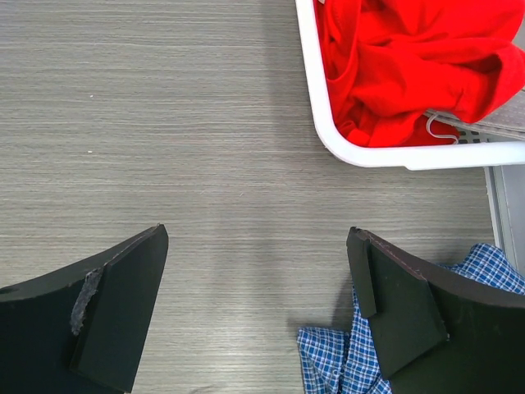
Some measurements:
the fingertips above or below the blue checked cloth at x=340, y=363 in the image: above
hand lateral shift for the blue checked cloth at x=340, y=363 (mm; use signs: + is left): -64
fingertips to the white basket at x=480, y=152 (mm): 184
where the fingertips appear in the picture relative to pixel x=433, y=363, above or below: above
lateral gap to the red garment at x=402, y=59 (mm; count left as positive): -102
